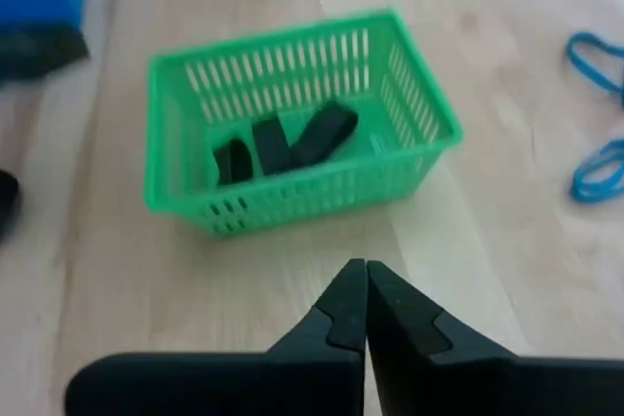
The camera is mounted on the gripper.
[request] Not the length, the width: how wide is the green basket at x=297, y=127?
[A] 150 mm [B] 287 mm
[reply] [A] 150 mm
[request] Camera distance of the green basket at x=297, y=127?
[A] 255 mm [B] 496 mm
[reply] [A] 255 mm
